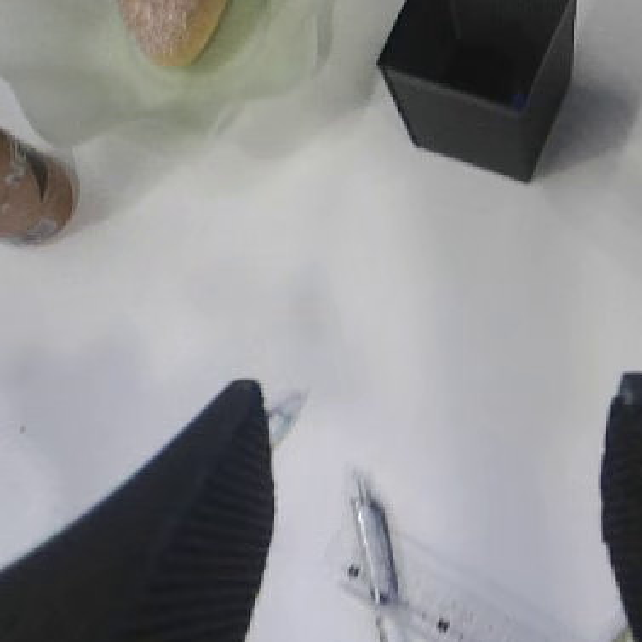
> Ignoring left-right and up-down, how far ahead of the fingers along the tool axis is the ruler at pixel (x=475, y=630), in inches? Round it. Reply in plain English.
The ruler at pixel (x=475, y=630) lies ahead of the gripper tips, along the gripper axis, by 7 inches.
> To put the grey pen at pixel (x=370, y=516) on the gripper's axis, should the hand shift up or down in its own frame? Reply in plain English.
In the end effector's frame, pointing straight at the grey pen at pixel (x=370, y=516) requires the gripper to move down.
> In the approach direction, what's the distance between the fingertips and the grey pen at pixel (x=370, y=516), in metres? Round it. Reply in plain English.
Measured along the approach axis, the fingertips are short of the grey pen at pixel (x=370, y=516) by 0.22 metres.
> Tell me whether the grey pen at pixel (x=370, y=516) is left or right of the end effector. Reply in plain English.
The grey pen at pixel (x=370, y=516) lies to the gripper's left.
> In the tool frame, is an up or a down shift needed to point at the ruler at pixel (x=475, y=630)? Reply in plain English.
In the end effector's frame, the vertical direction toward the ruler at pixel (x=475, y=630) is down.
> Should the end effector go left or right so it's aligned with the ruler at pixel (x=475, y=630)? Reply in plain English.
To reach the ruler at pixel (x=475, y=630), the hand has to go right.
